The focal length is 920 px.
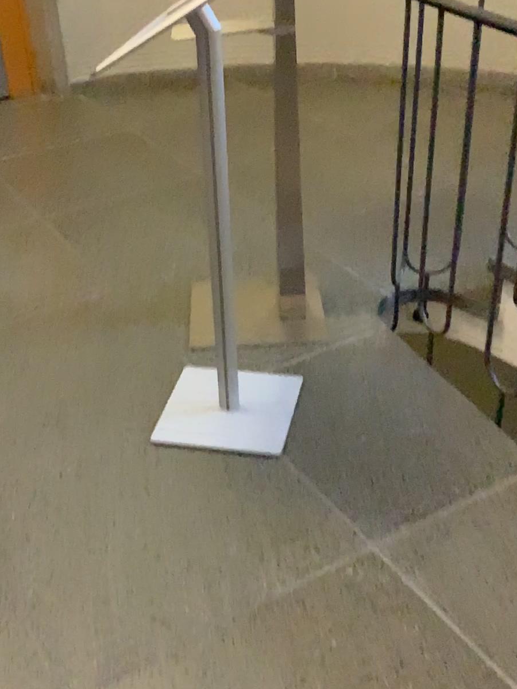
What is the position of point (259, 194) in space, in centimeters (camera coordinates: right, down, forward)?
(0, -55, 335)

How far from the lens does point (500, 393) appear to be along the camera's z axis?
2270mm

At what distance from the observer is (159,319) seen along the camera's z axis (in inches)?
108

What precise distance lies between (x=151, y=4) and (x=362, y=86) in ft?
3.72

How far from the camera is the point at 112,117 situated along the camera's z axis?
4369 millimetres

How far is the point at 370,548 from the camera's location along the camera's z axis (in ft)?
6.32

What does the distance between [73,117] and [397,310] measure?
2.52 m

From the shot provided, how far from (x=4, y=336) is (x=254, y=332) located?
0.75 meters

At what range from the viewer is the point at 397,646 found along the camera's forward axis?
1710mm

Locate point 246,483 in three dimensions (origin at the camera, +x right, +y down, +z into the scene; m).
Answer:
(-0.03, 0.32, 2.11)

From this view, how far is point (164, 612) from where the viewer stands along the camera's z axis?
1793 millimetres

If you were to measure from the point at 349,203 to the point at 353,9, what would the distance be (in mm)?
1549

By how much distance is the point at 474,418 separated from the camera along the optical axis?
90.2 inches

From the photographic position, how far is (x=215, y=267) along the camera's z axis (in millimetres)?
2050

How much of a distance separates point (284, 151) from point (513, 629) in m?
1.31

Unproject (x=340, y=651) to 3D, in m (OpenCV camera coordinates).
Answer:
(0.15, 0.57, 1.70)

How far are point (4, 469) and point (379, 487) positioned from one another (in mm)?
887

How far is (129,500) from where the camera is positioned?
6.80ft
